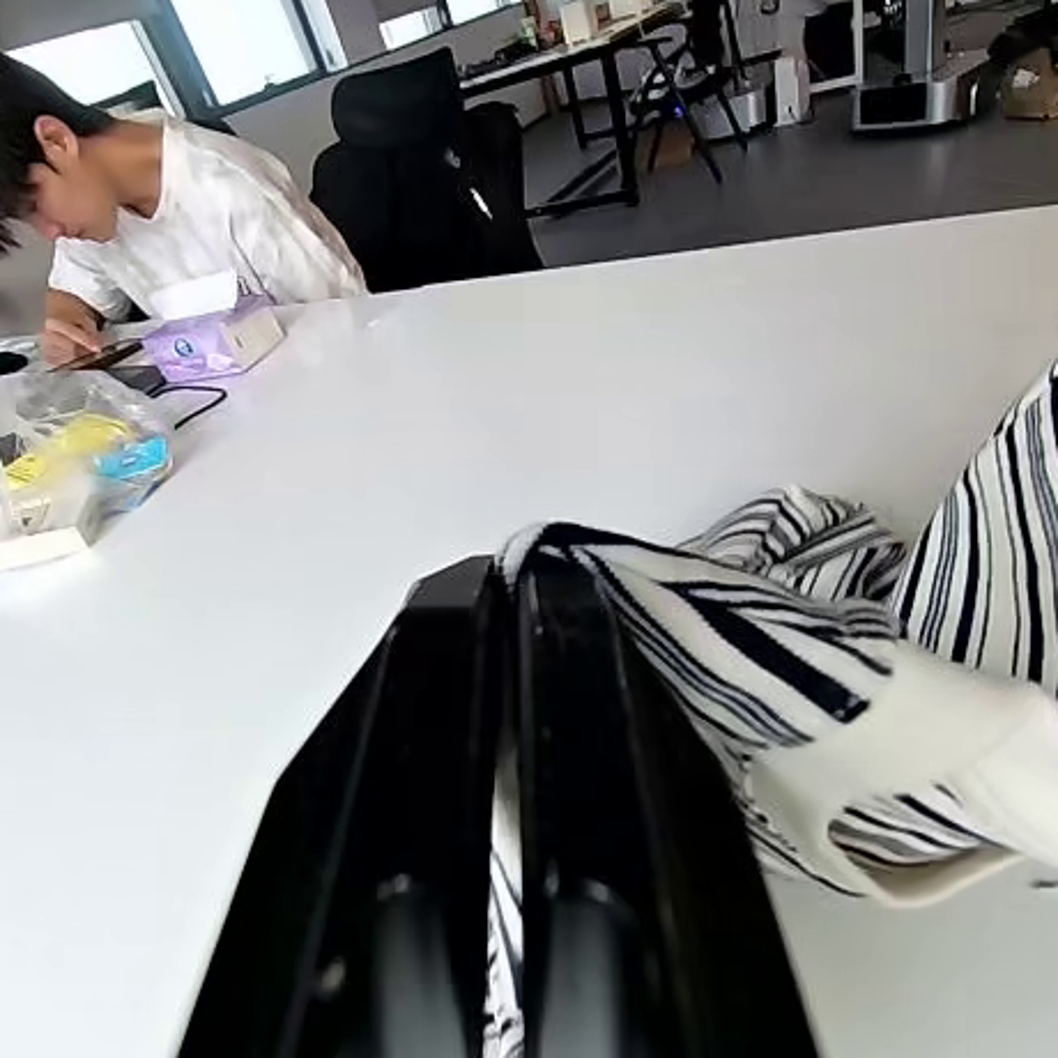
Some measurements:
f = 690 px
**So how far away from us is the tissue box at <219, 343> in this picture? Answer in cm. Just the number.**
81.5

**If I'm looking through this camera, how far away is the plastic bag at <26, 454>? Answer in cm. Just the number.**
59.4

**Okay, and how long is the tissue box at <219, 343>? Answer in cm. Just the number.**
15.7

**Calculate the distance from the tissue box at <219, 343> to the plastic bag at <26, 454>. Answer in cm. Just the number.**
28.0

